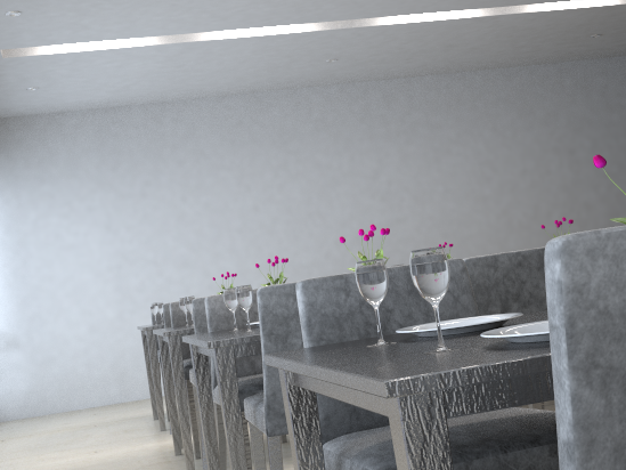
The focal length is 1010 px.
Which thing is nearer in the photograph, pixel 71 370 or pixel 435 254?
pixel 435 254

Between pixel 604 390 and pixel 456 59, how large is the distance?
8033mm

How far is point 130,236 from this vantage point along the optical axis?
857 cm

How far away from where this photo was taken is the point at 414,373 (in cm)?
112

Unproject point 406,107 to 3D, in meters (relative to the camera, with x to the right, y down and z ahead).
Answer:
(0.85, -1.16, 9.19)

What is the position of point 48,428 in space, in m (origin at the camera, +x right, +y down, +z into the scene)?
(-1.89, 1.38, 7.24)

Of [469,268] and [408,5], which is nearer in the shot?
[469,268]

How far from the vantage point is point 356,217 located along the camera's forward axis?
29.6ft

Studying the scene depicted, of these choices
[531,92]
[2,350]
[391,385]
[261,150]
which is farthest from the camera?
[531,92]

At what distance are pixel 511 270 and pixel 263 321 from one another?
70 cm

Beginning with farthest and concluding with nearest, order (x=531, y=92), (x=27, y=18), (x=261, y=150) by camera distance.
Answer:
(x=531, y=92) → (x=261, y=150) → (x=27, y=18)

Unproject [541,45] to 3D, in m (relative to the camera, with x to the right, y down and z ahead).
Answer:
(1.96, -1.63, 8.62)

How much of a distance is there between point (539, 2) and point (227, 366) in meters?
5.16

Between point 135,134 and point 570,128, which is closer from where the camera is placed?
point 135,134

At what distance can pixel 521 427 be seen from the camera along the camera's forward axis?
1734 mm

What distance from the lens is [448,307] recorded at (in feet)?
6.88

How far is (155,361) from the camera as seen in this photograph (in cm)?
617

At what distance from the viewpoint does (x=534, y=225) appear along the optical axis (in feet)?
30.8

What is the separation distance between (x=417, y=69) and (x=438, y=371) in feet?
26.2

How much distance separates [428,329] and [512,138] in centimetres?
786

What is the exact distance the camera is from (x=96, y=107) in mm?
8562

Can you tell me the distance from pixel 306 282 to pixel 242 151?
22.6ft

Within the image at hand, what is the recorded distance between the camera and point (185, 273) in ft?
28.4
